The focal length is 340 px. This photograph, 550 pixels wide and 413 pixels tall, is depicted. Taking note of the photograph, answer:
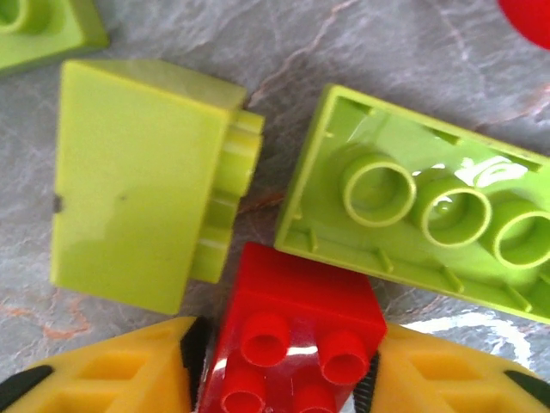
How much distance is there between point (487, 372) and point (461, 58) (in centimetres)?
5.9

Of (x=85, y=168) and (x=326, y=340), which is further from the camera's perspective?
(x=326, y=340)

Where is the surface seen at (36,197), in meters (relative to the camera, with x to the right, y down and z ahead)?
(-0.054, -0.002, 0.077)

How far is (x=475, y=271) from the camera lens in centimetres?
7.2

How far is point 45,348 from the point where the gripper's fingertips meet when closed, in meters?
0.07

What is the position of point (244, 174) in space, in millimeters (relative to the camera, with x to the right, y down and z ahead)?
(-3, -4, 45)

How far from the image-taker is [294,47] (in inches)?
2.52

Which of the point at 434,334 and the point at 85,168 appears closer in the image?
the point at 85,168

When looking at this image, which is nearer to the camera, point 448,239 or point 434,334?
point 448,239

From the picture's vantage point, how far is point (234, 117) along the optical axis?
0.04 metres

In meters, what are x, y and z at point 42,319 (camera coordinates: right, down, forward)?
(-0.063, 0.031, 0.092)

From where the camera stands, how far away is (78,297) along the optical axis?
89 mm

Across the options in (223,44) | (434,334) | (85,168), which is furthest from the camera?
(434,334)

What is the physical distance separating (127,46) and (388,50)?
5.0cm

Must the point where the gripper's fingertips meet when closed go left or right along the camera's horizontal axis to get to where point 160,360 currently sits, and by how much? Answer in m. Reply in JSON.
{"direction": "left", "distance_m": 0.023}

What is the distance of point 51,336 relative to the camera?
0.309 feet

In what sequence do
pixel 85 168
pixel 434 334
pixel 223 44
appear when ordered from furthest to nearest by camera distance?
1. pixel 434 334
2. pixel 223 44
3. pixel 85 168

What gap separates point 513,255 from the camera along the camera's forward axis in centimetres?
7.0

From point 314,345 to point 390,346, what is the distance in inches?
0.70

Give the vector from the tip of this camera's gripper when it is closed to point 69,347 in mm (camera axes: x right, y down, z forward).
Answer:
(-59, 5, 2)

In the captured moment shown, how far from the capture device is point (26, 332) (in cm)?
9.4

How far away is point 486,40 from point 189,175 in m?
0.06

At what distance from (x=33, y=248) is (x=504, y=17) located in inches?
4.44

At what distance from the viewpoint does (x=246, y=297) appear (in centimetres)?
6.3

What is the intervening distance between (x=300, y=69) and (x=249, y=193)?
28 mm

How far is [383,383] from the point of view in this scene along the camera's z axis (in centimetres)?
6.6
